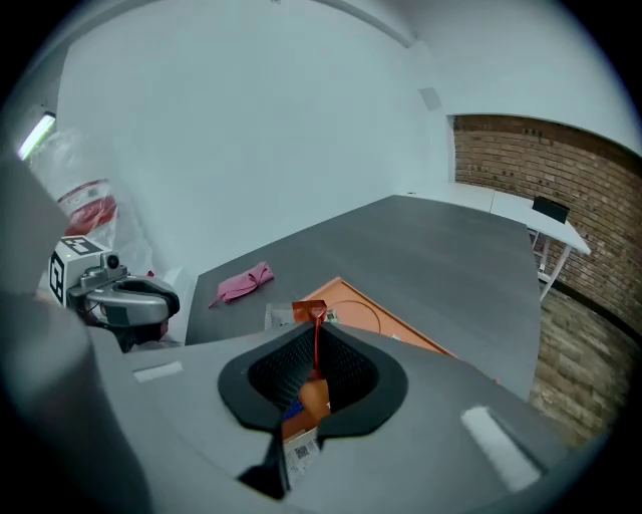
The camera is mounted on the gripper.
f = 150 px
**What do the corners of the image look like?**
Dark, almost black

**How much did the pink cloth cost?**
Can't tell from the photo

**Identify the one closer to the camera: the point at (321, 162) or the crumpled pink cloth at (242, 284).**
crumpled pink cloth at (242, 284)

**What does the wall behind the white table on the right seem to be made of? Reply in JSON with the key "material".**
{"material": "brick"}

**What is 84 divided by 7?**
84 divided by 7 is 12.

